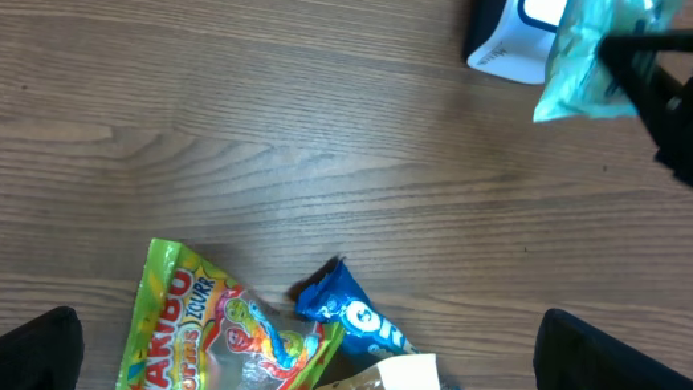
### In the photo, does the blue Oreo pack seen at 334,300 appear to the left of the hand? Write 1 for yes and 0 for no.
0

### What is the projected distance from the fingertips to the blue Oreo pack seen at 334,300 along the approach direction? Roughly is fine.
Close to 0.20 metres.

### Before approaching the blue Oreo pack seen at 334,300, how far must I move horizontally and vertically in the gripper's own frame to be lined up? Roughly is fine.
You'd move 0.03 metres to the right and 0.17 metres down.

